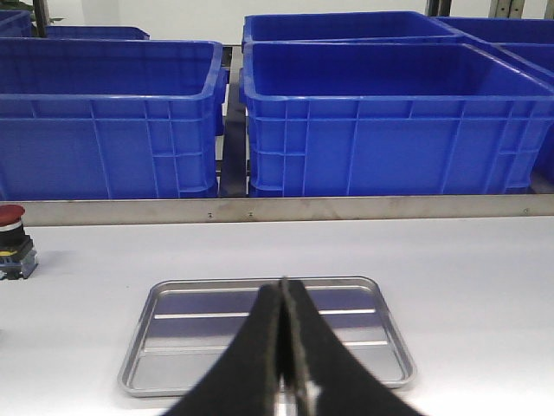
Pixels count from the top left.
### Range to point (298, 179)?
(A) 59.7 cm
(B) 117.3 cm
(A)

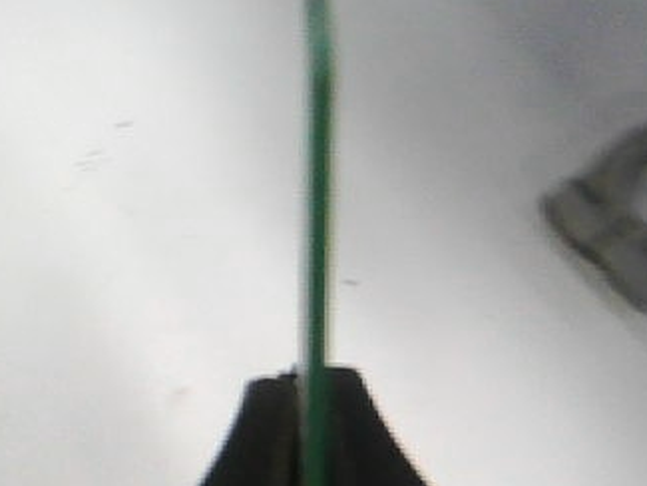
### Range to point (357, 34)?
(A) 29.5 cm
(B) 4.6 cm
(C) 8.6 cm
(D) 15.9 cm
(A)

